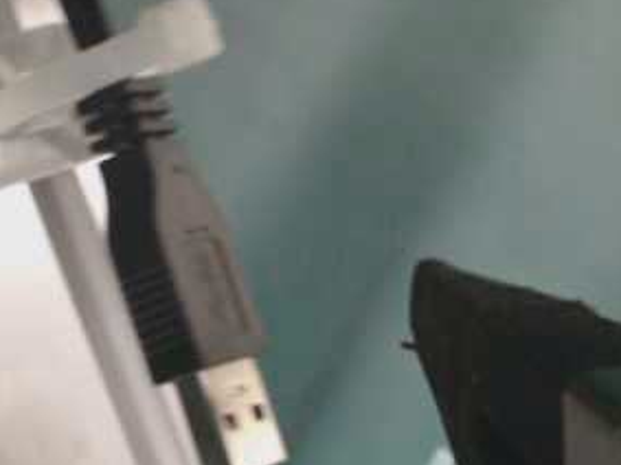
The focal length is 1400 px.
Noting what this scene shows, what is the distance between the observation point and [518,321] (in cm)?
13.4

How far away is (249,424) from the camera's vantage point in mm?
159

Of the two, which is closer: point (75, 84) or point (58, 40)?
point (75, 84)

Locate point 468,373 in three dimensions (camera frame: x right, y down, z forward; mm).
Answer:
(16, 15, 147)

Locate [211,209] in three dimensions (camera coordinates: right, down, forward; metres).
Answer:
(-0.012, -0.003, 0.164)

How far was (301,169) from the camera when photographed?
24.9 centimetres

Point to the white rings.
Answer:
[73,82]

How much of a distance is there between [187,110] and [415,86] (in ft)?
0.169

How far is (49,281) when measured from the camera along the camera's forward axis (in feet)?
0.612

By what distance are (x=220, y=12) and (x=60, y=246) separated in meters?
0.070

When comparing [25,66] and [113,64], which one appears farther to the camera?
[25,66]

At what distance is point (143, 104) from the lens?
0.523 ft

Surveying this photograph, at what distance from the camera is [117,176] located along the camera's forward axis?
0.162 meters

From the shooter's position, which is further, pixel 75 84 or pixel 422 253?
pixel 422 253

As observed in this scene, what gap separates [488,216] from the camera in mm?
273

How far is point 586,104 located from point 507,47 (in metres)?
0.023

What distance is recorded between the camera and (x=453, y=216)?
26.8 centimetres

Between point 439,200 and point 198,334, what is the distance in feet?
0.387
